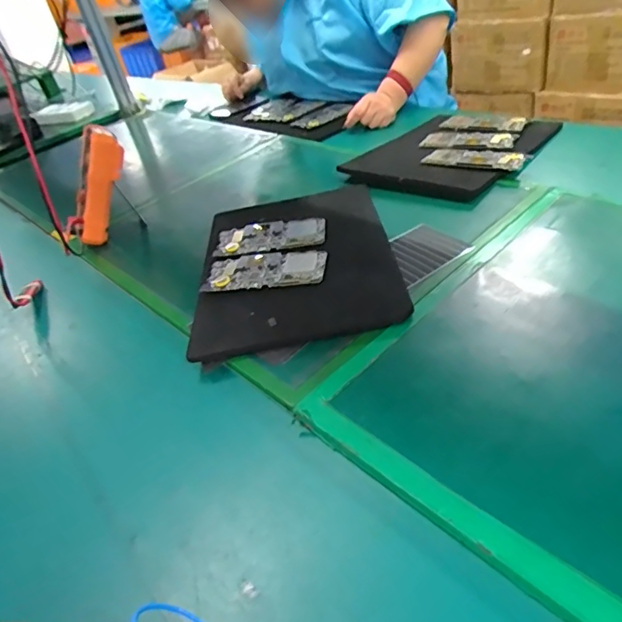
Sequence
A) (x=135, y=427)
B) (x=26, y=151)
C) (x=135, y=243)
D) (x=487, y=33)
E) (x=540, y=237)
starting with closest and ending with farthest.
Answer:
1. (x=135, y=427)
2. (x=540, y=237)
3. (x=135, y=243)
4. (x=26, y=151)
5. (x=487, y=33)

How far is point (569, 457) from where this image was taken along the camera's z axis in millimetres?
385

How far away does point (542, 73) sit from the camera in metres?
1.27

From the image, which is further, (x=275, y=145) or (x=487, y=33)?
(x=487, y=33)

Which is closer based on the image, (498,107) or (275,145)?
(275,145)

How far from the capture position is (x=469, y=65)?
1365 millimetres

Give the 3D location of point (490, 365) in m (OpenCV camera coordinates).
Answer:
(0.168, 0.051, 0.470)

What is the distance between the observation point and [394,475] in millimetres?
404

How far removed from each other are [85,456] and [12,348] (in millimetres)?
223

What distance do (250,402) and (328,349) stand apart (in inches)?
3.77

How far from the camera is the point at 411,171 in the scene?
760mm

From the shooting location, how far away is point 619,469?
14.66 inches

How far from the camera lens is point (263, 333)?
1.793 ft

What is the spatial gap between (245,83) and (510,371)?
41.59 inches

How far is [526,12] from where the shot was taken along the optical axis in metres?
1.22

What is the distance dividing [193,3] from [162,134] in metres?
1.65

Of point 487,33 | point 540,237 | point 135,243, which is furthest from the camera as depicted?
point 487,33

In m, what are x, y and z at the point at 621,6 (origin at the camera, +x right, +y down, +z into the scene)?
(0.673, -0.660, 1.094)

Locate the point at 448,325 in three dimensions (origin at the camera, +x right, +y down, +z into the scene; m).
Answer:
(0.144, 0.015, 0.527)

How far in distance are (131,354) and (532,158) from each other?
2.074ft

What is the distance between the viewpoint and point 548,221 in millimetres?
628

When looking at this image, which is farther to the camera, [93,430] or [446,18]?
[446,18]

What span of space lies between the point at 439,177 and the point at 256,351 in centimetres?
40.2
